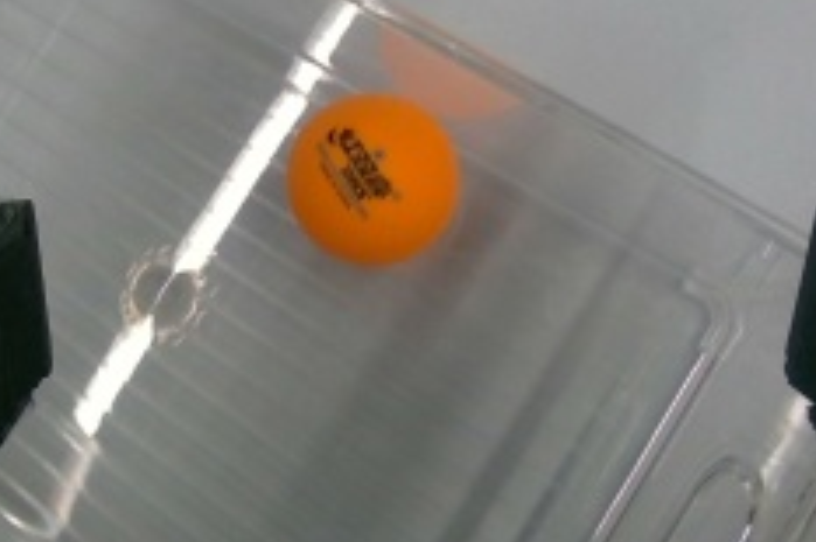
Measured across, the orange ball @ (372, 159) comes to 3.8 cm.
